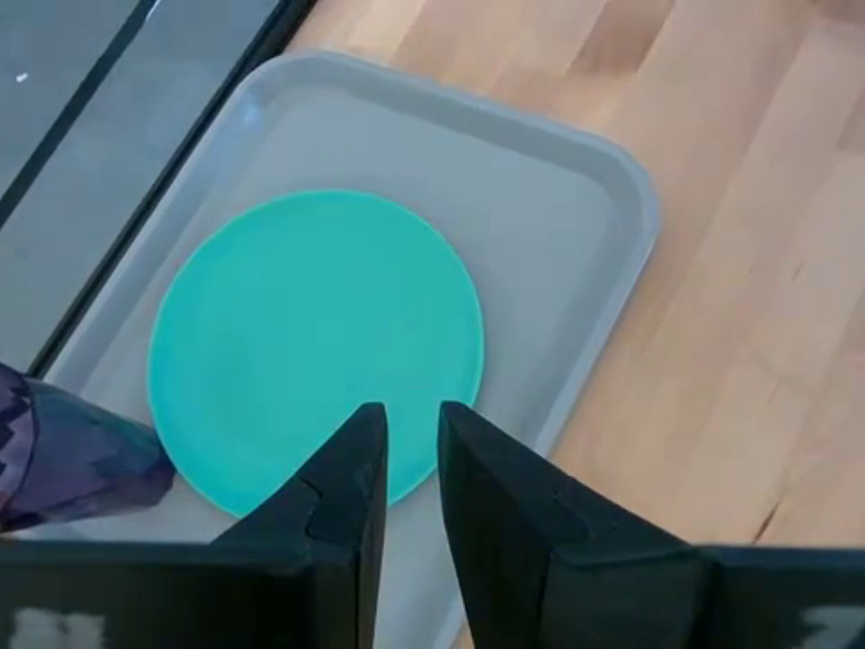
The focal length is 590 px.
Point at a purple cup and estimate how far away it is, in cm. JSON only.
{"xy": [63, 471], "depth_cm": 31.5}
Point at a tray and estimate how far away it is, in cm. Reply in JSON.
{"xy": [528, 190], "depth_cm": 43.6}
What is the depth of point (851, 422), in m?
0.343
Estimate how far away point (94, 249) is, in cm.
164.5
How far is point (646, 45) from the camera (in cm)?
44.6
